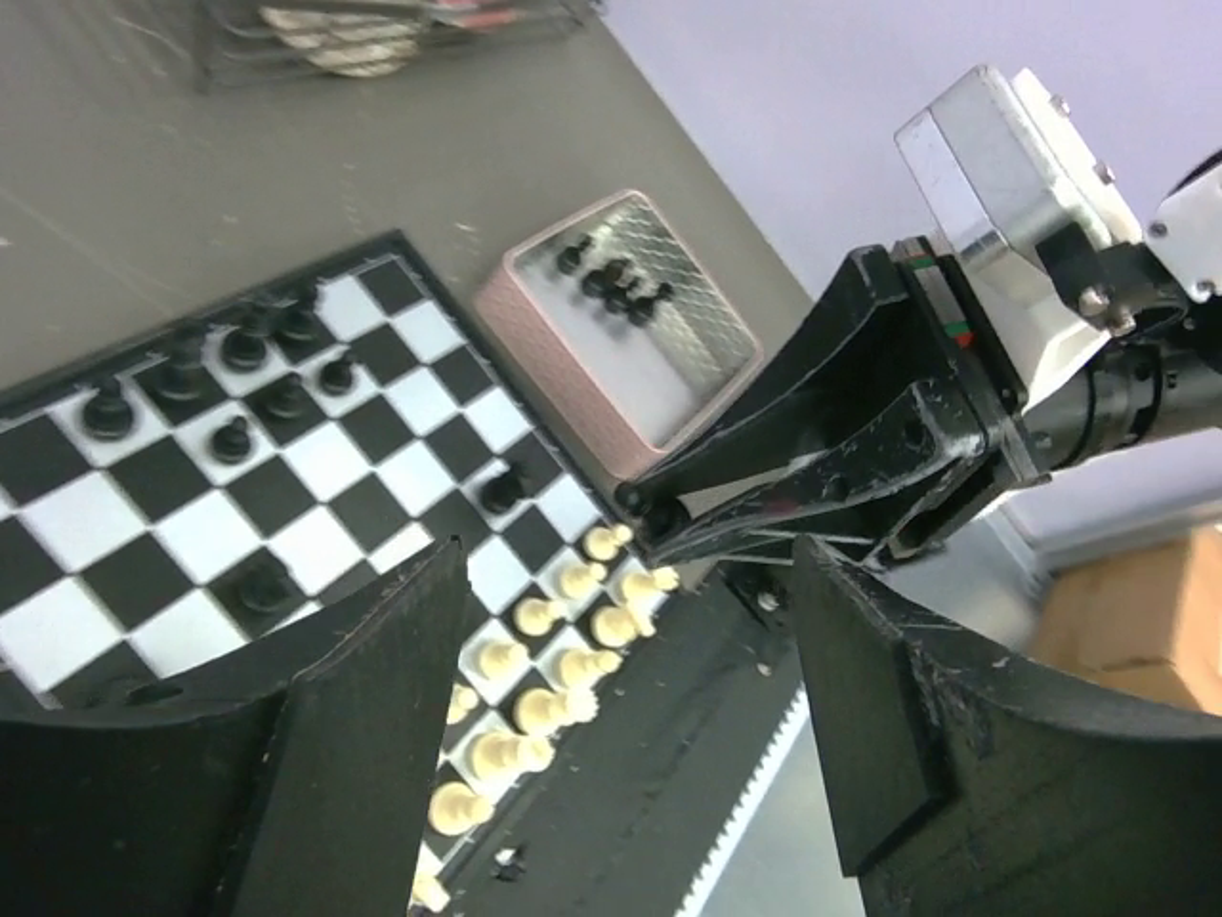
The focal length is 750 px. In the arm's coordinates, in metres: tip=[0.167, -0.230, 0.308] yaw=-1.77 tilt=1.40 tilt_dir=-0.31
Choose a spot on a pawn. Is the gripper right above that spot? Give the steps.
Pawn: at (461, 810)
Where the gripper would land: (299, 734)
Offset right in the image ~ 0.080 m
Offset up in the image ~ -0.032 m
Image right, in the arm's axes = (cos(yaw), sin(yaw)) = (cos(-1.77), sin(-1.77)) = (-0.198, -0.980)
Image up, in the arm's axes = (-sin(yaw), cos(yaw)) = (0.980, -0.198)
Move = offset right * image right + offset up * image up = 0.080 * (-0.198, -0.980) + (-0.032) * (0.980, -0.198) = (-0.047, -0.072) m
New position = tip + move = (0.167, -0.230) + (-0.047, -0.072) = (0.120, -0.302) m
Length of the move = sqrt((-0.047)**2 + (-0.072)**2) = 0.086 m
Lined up (within 0.02 m)? 0.086 >= 0.02, so no
